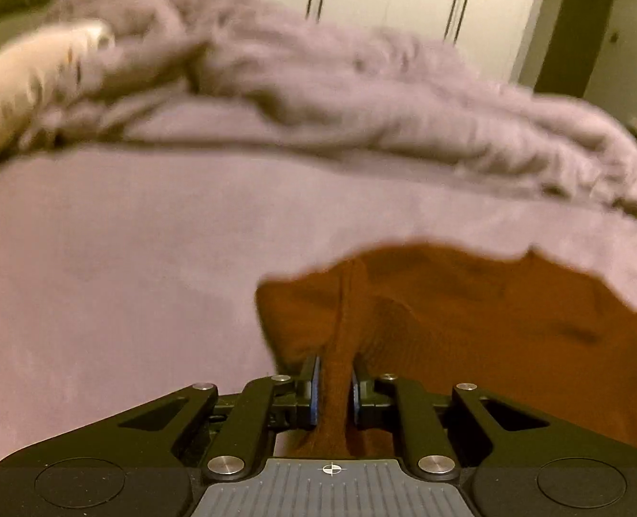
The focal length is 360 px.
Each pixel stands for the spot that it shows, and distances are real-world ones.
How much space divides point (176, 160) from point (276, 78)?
0.675ft

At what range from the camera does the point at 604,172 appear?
619mm

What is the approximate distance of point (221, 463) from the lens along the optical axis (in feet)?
0.194

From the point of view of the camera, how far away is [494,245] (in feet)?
1.422

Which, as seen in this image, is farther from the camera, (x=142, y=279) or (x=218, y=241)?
(x=218, y=241)

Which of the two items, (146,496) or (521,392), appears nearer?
(146,496)

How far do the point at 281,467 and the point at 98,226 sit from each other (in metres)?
0.394

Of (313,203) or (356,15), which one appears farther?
(356,15)

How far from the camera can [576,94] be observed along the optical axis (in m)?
2.610

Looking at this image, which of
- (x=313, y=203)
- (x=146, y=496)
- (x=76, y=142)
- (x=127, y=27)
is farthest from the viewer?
(x=127, y=27)

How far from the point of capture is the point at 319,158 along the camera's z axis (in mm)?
545

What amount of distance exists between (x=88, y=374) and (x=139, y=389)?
48 mm

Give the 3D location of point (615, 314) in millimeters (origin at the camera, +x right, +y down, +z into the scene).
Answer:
(377, 66, 337)

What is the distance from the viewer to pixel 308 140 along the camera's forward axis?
53.1 centimetres

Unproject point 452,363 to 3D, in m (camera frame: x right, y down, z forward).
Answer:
(0.101, 0.079, 0.250)

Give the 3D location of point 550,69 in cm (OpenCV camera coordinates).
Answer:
(259.0, -218.8, 302.1)

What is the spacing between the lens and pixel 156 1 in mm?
700

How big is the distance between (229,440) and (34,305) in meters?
0.316

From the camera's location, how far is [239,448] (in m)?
0.064

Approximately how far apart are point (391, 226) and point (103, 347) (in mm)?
337

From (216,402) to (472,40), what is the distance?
237.8 centimetres

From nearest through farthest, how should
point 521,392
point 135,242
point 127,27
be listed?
point 521,392
point 135,242
point 127,27

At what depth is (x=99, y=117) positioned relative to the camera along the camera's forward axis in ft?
1.601
